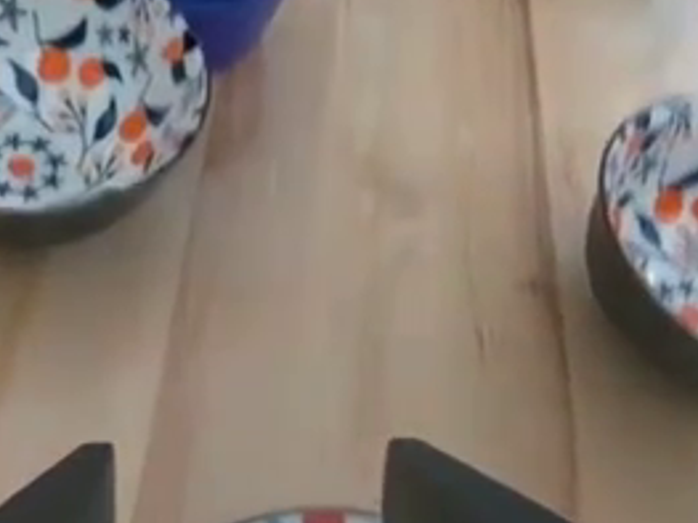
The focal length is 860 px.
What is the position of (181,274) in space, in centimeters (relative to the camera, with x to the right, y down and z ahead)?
(-5.8, 0.5, 29.4)

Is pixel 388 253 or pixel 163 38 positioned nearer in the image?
pixel 163 38

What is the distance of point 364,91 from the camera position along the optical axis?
1.236ft

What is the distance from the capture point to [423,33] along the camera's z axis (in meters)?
0.410

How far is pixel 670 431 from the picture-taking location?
314mm

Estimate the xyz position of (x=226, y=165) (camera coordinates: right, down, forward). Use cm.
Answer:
(-4.7, -3.6, 33.0)

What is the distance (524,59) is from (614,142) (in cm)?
12.1

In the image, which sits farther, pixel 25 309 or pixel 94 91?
pixel 94 91

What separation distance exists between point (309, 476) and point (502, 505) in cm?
18.2

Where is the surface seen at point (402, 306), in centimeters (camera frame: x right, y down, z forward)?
(1.7, 1.6, 31.4)

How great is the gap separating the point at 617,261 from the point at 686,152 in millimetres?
79

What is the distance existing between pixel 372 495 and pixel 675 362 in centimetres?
10.3

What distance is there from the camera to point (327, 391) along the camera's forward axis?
0.284 m

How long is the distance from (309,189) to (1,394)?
0.142 meters

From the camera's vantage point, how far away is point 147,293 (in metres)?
0.286

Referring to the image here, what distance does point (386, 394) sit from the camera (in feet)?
0.951

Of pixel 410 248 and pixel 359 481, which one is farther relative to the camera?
pixel 410 248

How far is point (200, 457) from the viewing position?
25.6 centimetres

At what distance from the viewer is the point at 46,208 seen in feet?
0.744

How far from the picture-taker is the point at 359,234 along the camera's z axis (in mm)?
328

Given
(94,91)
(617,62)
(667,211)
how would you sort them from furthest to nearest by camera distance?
(617,62)
(667,211)
(94,91)

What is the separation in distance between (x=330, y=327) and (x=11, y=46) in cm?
15.3

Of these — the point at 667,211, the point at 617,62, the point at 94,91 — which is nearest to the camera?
the point at 94,91
